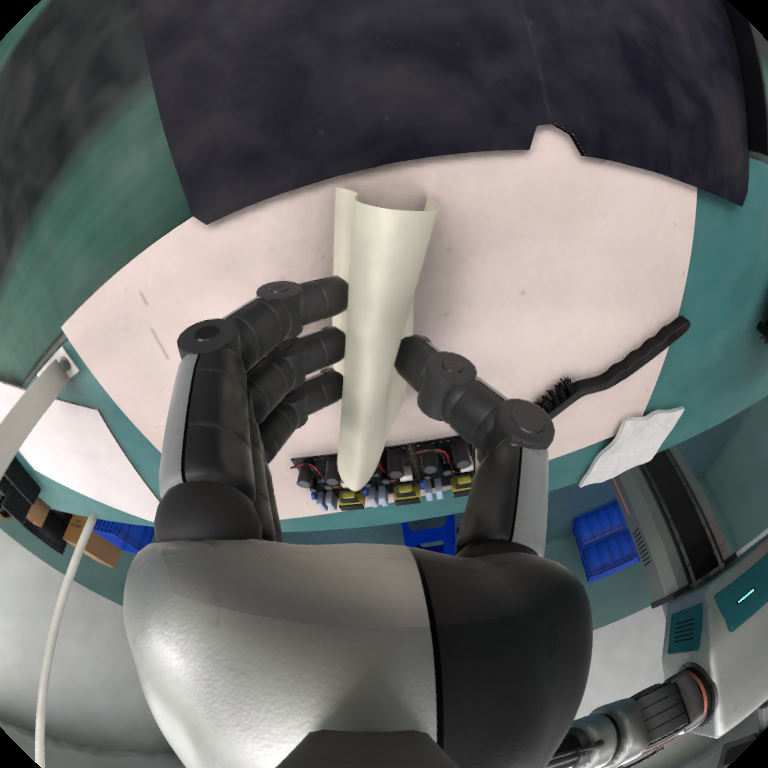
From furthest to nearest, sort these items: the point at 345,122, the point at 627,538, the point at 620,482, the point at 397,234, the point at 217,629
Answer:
the point at 627,538
the point at 620,482
the point at 345,122
the point at 397,234
the point at 217,629

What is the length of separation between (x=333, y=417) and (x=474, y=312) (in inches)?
4.57

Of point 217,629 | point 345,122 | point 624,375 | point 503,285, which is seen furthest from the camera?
point 624,375

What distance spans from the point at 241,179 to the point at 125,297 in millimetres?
114

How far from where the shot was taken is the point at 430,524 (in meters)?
1.975

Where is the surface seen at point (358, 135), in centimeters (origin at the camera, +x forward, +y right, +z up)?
(10.1, -1.1, 10.4)

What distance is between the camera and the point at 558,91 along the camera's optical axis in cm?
7.8

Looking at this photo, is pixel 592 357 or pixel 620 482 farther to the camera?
pixel 620 482

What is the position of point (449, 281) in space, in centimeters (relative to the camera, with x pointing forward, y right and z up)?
(14.9, 3.3, 5.2)

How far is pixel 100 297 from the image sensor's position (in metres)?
0.143

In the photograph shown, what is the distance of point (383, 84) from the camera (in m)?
0.085

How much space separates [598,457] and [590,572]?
2439 mm

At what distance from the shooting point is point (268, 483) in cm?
9.6

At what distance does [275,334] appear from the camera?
0.090m

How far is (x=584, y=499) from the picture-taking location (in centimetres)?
189.4

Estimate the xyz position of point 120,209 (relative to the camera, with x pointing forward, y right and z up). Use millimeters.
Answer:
(122, -165, 109)

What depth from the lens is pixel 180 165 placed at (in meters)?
0.100

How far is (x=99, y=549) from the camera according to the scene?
1.290m

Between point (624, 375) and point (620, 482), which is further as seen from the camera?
point (620, 482)

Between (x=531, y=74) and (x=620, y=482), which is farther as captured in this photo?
(x=620, y=482)

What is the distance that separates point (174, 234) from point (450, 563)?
183 mm

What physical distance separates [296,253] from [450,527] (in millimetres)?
1928

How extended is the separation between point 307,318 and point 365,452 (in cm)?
5.9
